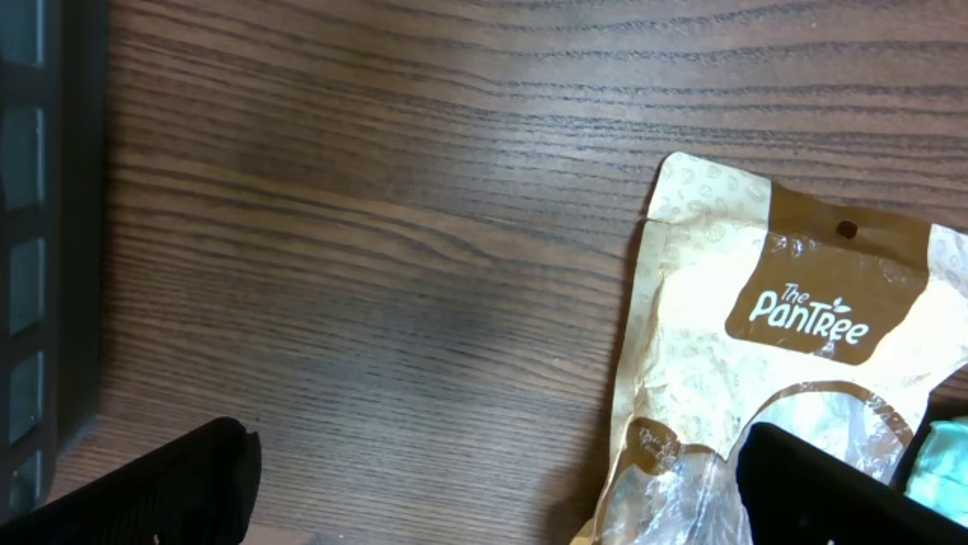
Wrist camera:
Give me the fingertip distance to the tan PanTree pouch. Use centimeters.
Answer:
16.3 centimetres
